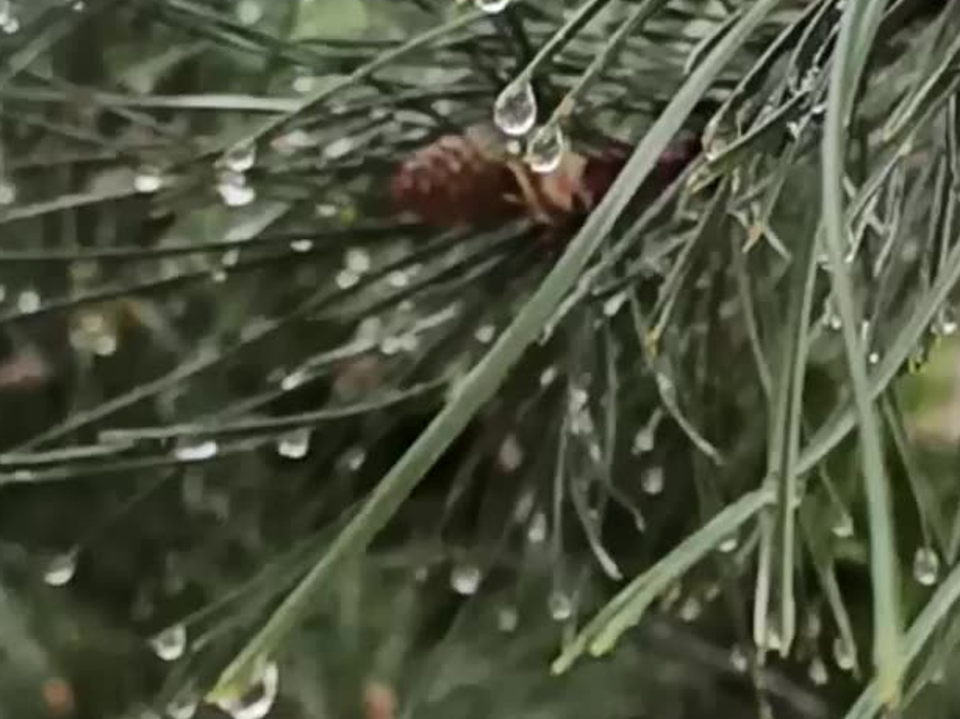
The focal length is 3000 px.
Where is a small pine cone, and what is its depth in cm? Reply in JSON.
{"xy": [457, 183], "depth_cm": 42.5}
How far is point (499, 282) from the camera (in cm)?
43.4
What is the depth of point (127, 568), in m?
0.501
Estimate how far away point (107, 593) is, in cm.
50.3
